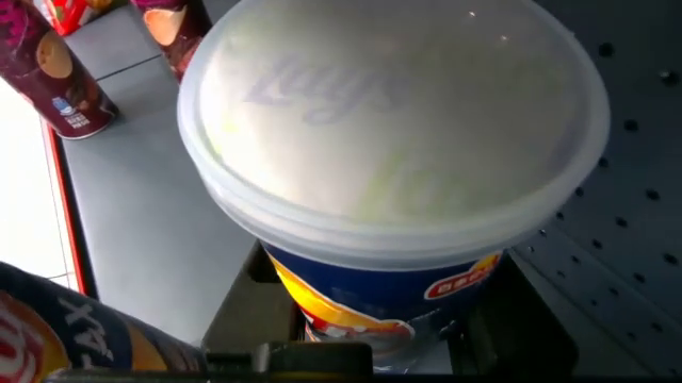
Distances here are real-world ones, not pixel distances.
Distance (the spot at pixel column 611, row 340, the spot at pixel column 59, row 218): 45.3 centimetres.
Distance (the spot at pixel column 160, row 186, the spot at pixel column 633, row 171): 35.3 centimetres.
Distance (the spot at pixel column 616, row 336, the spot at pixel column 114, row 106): 50.4 centimetres.
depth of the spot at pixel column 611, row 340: 22.7 centimetres.
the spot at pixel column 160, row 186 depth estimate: 33.3 centimetres.
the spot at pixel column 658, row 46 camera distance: 13.7 centimetres.
